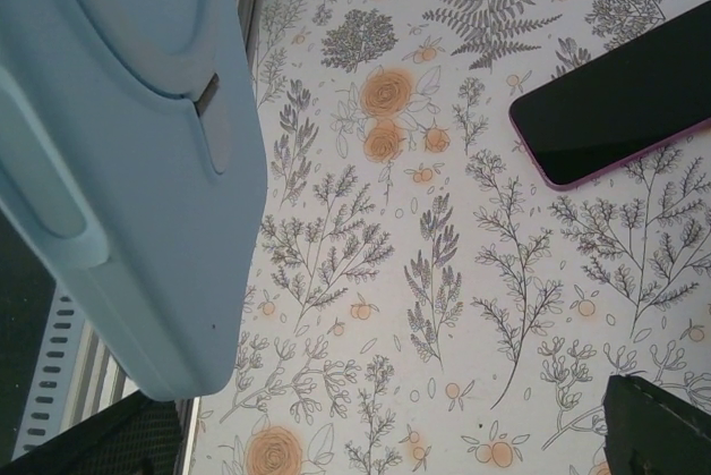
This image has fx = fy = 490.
Q: In the camera image, which side of the purple phone is the gripper on: left or right?
A: left
Q: left or right: which way does the purple phone go to reach the floral-printed table cover at <461, 289>?
A: left
Q: So the gripper's too far from the purple phone — which way should it move in the image, up or down?
A: up
